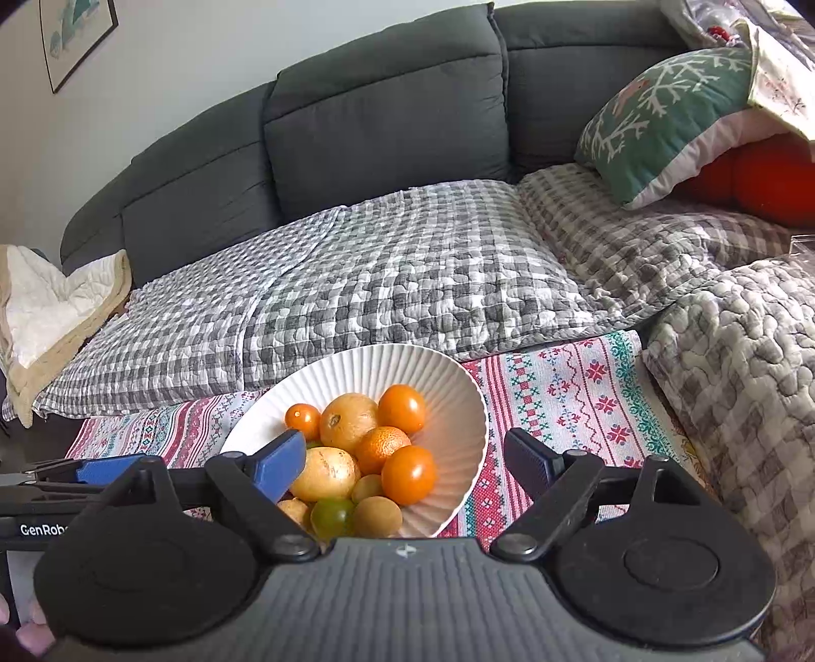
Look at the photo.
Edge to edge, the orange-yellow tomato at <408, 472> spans thirty-one millimetres.
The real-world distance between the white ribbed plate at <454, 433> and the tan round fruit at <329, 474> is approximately eighty-four millimetres.
